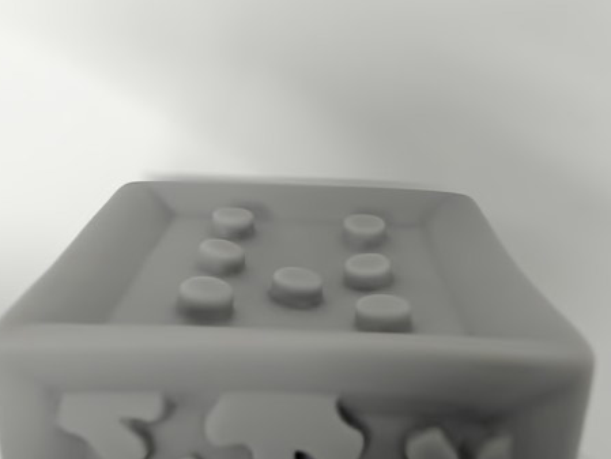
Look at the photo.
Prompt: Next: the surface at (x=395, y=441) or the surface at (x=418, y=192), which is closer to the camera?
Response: surface at (x=395, y=441)

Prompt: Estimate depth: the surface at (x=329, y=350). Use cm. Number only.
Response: 6.6

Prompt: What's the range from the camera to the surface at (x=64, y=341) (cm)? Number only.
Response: 6.6

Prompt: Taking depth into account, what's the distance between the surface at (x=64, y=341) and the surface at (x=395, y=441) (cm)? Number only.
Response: 3.4

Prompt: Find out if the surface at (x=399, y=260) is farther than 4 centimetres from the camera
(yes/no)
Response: Yes.

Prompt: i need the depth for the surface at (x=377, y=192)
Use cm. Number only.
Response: 11.0

